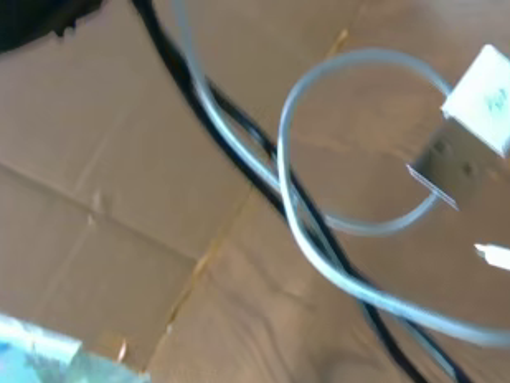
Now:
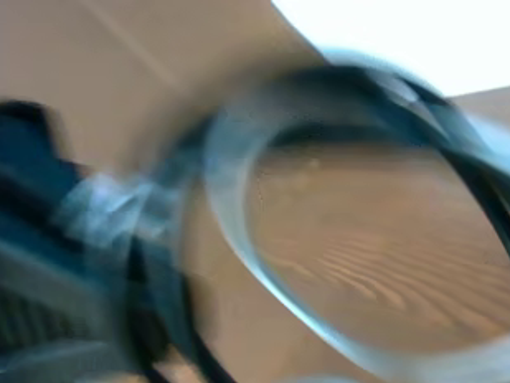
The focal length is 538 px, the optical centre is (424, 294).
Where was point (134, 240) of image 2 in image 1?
moved
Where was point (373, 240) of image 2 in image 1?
[409, 102]
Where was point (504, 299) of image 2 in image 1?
out of view
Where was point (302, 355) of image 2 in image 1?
hidden
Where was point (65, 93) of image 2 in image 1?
out of view
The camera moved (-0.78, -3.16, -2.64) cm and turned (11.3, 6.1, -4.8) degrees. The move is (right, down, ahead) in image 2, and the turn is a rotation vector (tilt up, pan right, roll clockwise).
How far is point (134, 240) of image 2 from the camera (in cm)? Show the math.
In image 1: it moved, so can't triangulate
Estimated depth ≈ 11.6 cm
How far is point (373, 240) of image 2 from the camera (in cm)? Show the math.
In image 1: (409, 102)
Lens distortion: small
Without the rotation = (409, 102) rotated by (-11.3, -6.1, 4.8) degrees = (364, 211)
Parallax in y = 211 − 240 = -29 px
Pixels from centre = 211 − 294 = -83 px
Depth = (focal length × move down − pixels from centre × move ahead) ÷ parallax = (538 × (-3.16) − (-83) × (-2.64)) ÷ (-29) = (-1700.08 − 219.12) ÷ (-29) = -1919.2 ÷ (-29) = 66.2 cm
